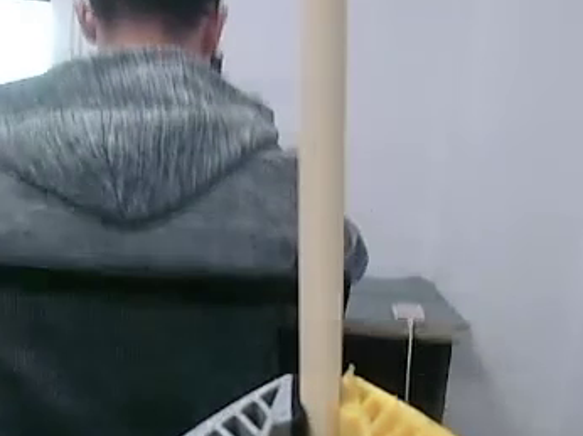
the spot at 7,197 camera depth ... 0.72 metres
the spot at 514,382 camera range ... 1.64 metres
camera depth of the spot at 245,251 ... 0.74 metres
